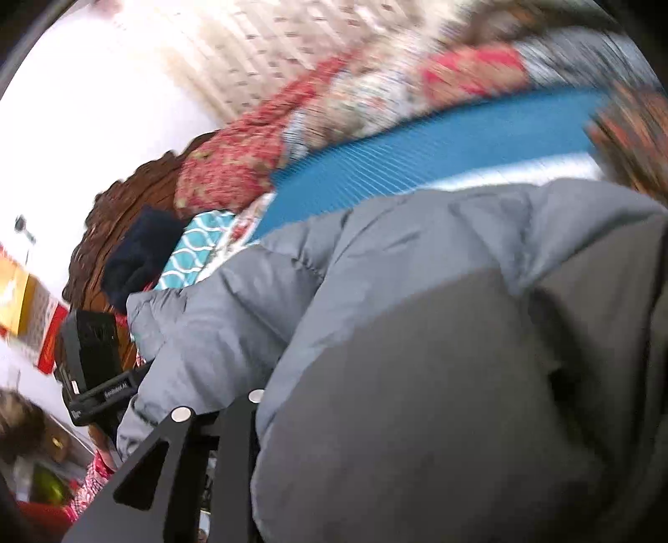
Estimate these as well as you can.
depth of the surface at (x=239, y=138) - 95 cm.
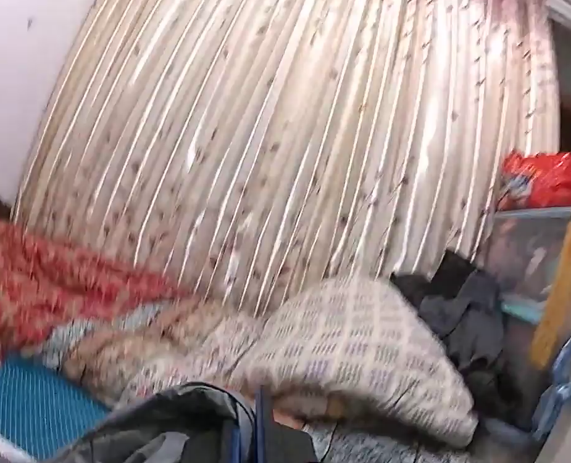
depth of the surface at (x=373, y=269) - 137 cm.
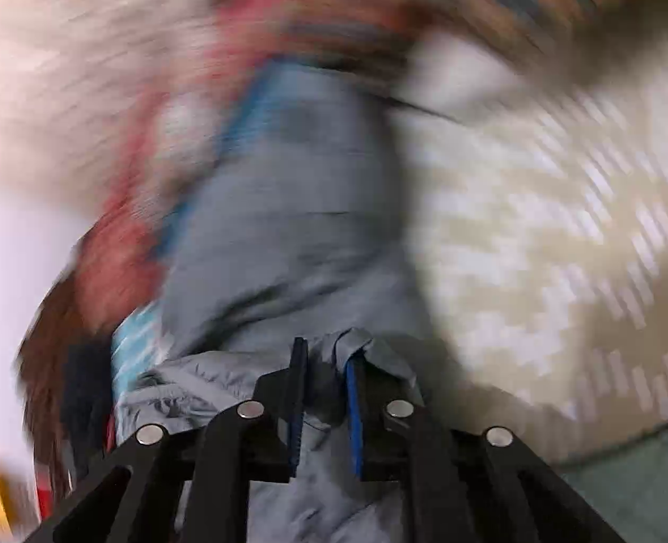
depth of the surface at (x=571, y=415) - 8 cm.
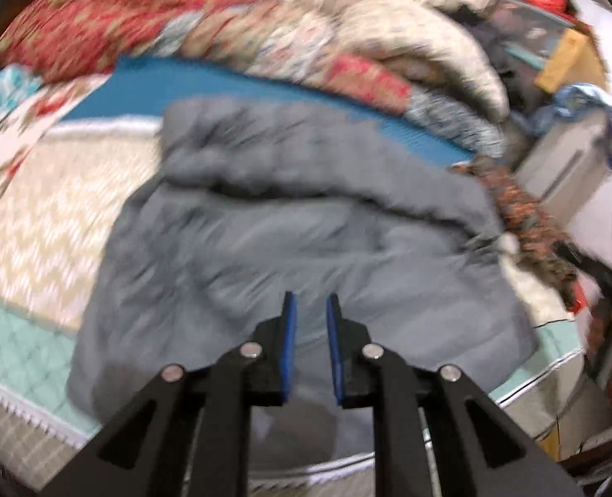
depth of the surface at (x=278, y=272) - 20 cm.
